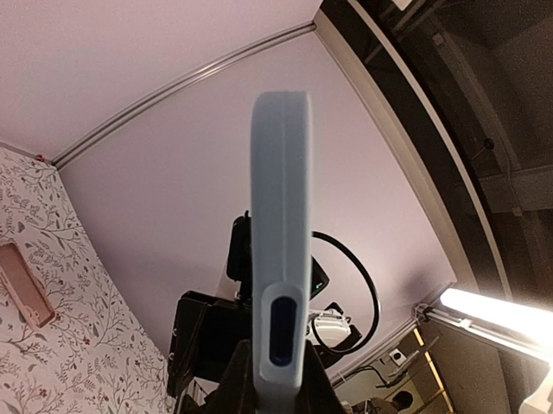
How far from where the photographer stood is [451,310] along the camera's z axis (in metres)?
0.705

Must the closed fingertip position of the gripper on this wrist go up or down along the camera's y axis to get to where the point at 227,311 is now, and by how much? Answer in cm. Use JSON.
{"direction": "down", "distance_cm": 3.0}

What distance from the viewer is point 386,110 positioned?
8.053 ft

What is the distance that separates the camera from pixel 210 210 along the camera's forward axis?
80.2 cm

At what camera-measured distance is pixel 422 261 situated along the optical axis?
89.8 centimetres

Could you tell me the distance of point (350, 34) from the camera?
7.784 ft

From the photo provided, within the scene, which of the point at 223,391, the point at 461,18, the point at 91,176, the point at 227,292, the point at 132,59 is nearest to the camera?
the point at 223,391

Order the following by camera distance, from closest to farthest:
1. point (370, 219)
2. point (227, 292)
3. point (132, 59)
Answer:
point (227, 292), point (132, 59), point (370, 219)

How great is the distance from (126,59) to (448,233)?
287.8cm

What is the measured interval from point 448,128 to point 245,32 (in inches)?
67.52

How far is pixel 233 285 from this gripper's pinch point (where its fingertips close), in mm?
142

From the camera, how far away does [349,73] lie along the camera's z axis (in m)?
0.899

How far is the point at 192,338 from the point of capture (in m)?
0.176

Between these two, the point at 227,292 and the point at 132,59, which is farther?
the point at 132,59

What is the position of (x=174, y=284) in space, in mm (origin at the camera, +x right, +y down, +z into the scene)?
(-277, 227, 770)

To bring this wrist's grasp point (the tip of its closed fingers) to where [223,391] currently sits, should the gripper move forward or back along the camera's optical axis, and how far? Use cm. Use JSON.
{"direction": "back", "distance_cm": 3.3}

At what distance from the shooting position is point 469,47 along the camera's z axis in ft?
5.634

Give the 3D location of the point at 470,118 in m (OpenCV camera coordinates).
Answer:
(1.623, -0.697, 1.999)

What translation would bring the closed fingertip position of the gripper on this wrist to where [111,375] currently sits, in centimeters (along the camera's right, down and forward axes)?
(-30.8, 27.4, 33.7)

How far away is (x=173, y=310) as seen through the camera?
30.07 inches

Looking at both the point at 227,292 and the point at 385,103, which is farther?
the point at 385,103

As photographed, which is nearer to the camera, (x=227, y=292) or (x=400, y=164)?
(x=227, y=292)

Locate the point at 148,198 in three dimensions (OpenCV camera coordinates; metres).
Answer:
(-0.353, -0.011, 0.775)

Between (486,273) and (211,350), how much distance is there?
308.3 centimetres

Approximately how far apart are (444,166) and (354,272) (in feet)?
6.584

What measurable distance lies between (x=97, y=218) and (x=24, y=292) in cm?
43.2

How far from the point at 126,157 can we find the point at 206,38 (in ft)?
1.314
